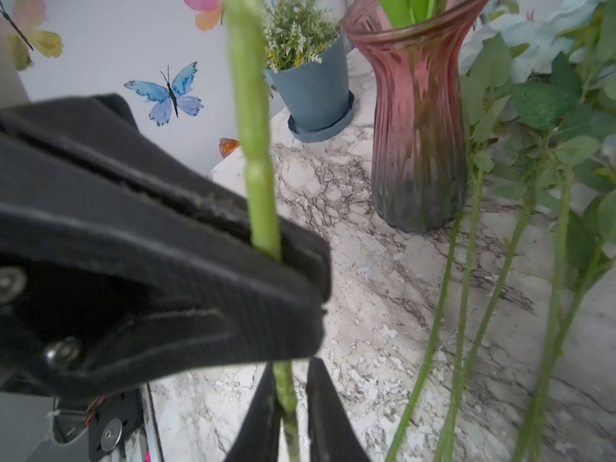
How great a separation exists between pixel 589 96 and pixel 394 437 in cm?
31.0

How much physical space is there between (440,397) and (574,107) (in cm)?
25.1

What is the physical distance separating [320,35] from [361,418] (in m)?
0.454

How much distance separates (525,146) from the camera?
12.48 inches

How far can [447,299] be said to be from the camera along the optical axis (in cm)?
27.7

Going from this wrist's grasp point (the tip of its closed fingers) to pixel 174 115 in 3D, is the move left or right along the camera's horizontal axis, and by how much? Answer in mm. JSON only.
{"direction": "left", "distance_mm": 276}

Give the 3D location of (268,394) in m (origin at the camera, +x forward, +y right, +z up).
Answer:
(0.075, -0.012, -0.045)

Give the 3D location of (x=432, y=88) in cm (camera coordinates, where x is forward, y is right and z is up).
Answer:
(20.6, 9.4, 10.2)

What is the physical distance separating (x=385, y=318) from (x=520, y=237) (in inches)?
6.31

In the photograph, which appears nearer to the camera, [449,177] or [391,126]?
[391,126]

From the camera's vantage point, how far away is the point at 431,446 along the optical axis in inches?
8.76

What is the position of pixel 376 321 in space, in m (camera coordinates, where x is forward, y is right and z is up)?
(0.287, 0.073, -0.091)

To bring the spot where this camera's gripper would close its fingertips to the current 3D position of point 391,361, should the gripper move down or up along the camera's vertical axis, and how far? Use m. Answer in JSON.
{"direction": "down", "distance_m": 0.070}

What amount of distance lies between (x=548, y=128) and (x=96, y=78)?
62.9cm

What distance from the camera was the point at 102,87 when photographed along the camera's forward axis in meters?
0.436

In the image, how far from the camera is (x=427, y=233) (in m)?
0.323

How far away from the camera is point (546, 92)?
0.228 meters

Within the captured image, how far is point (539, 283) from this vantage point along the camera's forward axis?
10.31 inches

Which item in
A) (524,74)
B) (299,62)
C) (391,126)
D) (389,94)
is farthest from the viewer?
(299,62)

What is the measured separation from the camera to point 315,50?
0.385 meters

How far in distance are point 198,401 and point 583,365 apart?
368 mm

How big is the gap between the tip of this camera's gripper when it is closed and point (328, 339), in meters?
0.209

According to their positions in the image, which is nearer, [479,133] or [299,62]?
[479,133]

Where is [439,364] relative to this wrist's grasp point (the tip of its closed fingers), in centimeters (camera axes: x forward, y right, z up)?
(15.5, 12.8, -6.4)

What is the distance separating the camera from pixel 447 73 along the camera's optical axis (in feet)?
0.663

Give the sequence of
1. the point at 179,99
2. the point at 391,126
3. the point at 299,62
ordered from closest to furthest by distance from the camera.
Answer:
the point at 391,126 → the point at 299,62 → the point at 179,99

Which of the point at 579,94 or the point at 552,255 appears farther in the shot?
the point at 552,255
